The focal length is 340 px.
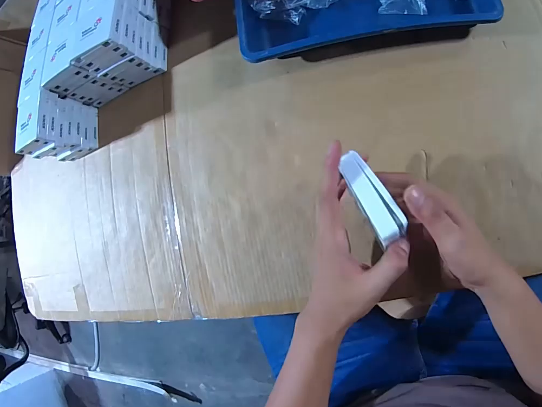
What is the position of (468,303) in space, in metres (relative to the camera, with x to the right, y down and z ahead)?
(0.267, 0.136, 0.384)

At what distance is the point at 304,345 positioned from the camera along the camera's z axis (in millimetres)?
329

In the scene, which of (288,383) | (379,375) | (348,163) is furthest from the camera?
(379,375)

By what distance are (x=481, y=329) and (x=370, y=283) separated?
0.210 meters

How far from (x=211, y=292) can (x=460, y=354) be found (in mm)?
358

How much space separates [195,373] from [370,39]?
4.740ft

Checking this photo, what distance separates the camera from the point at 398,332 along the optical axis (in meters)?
0.420

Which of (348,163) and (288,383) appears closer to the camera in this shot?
(348,163)

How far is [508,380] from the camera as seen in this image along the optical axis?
29.6 centimetres

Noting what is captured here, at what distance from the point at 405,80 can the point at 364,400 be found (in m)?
0.419

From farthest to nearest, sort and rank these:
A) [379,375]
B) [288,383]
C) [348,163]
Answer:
1. [379,375]
2. [288,383]
3. [348,163]

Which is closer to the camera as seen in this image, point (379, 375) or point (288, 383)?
point (288, 383)

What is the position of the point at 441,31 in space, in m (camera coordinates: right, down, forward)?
(0.218, -0.239, 0.364)

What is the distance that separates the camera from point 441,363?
35.0cm

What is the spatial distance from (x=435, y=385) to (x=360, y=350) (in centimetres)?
12.6

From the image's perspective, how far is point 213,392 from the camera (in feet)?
4.364

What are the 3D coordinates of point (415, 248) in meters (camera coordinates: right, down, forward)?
(0.165, 0.050, 0.354)

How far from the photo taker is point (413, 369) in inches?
14.31

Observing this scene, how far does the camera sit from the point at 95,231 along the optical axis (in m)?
0.564

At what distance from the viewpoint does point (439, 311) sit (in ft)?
1.377

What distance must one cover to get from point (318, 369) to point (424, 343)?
15.9 cm

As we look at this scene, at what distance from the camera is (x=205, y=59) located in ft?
1.576
